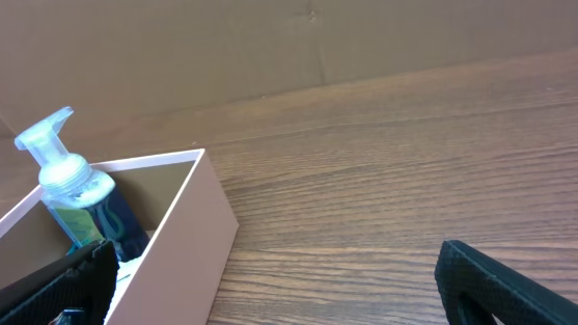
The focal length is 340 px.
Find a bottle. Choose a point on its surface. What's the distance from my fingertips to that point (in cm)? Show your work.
Where the fingertips would meet: at (271, 260), depth ≈ 9.5 cm
Bottle: at (82, 196), depth ≈ 30.7 cm
Ahead = object depth − fingertip depth = 30.7 − 9.5 = 21.2 cm
Right of the fingertips ≈ -17.4 cm
Down from the fingertips ≈ 2.0 cm
Straight-line distance = √(ahead² + right² + down²) = √(21.2² + (-17.4)² + 2.0²) = 27.5 cm
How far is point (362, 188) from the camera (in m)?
0.371
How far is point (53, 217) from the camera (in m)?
0.345
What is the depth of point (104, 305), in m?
0.089
